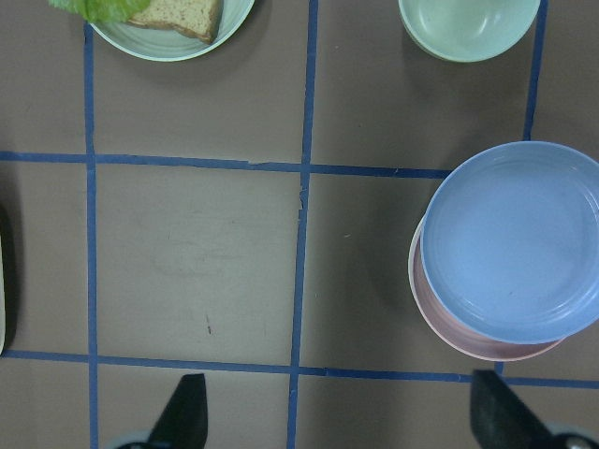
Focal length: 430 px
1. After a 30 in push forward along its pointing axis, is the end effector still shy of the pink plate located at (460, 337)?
No
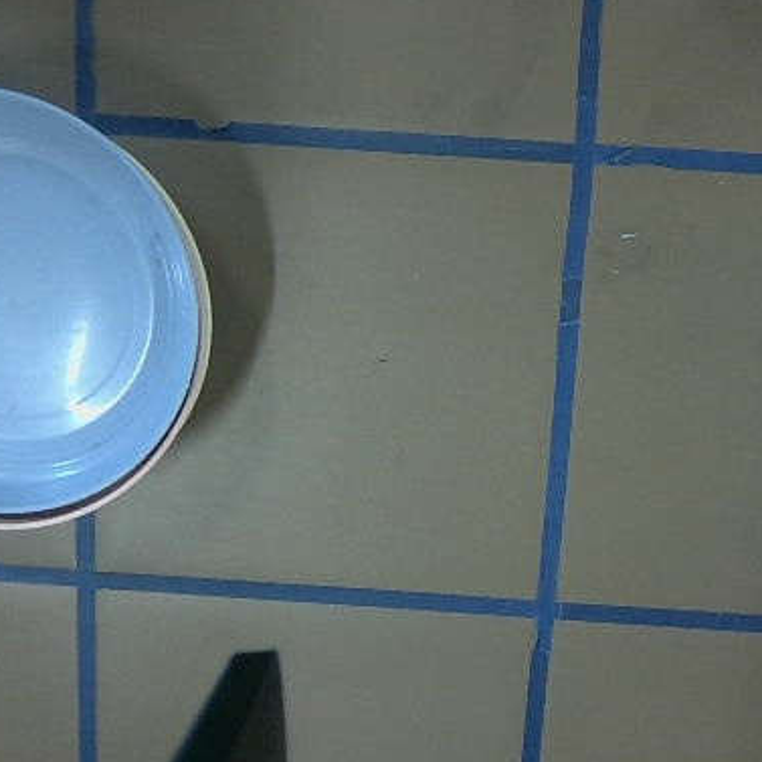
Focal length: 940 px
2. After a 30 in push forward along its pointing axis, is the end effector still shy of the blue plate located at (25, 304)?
No
